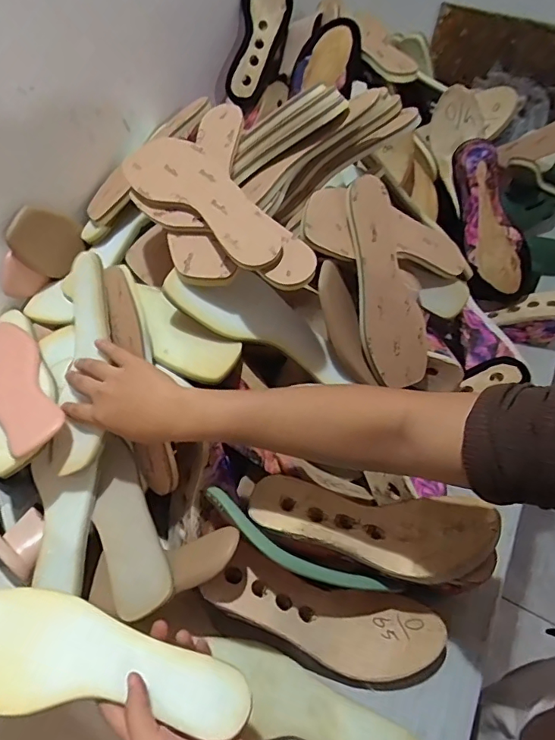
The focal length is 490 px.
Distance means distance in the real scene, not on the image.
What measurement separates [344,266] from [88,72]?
417 mm

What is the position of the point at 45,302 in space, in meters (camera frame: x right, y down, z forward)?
(-0.303, -0.088, 0.642)

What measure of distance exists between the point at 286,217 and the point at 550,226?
63.1cm

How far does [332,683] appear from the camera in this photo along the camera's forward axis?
0.479m

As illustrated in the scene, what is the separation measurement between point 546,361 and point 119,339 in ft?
2.118

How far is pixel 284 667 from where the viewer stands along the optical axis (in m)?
0.479

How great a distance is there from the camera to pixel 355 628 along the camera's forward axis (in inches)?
19.56

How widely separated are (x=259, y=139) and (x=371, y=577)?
1.596 feet

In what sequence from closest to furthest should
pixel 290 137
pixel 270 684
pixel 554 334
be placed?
pixel 270 684 < pixel 290 137 < pixel 554 334

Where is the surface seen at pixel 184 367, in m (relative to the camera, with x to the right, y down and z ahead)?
(-0.095, -0.003, 0.503)

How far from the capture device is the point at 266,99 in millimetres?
809

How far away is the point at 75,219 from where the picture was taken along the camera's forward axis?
0.667 meters

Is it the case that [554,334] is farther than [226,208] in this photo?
Yes

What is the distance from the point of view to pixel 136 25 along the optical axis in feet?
2.229

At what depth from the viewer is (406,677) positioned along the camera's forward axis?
47.3 cm

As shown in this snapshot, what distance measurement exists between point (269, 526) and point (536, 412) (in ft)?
0.885

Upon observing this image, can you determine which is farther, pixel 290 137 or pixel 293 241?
pixel 290 137

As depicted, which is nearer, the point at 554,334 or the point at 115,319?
the point at 115,319

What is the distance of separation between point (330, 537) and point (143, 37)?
2.341 ft

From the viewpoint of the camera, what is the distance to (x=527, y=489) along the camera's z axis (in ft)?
1.046

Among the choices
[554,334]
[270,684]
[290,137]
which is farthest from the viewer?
[554,334]

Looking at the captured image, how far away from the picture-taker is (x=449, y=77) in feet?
3.835

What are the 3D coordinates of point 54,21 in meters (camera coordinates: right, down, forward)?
(-0.254, -0.396, 0.559)
